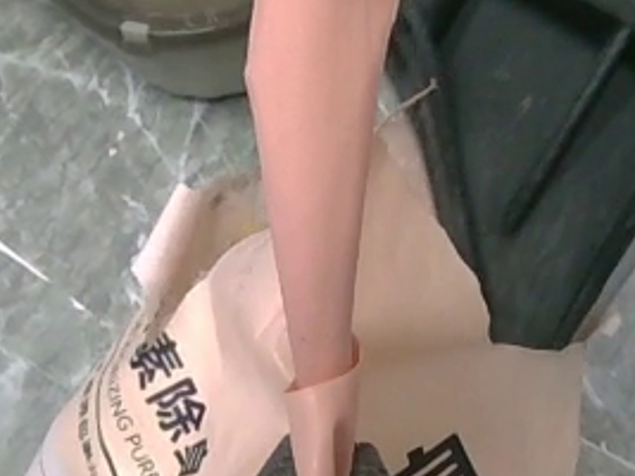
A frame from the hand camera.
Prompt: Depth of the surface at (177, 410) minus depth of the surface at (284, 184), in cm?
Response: 6.1

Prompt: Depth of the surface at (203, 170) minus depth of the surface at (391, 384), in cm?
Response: 27.9

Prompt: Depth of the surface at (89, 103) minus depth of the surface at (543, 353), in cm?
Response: 28.8

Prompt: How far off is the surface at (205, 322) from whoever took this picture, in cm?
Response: 18.1

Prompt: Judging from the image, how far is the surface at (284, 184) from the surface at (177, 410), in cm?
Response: 7.7

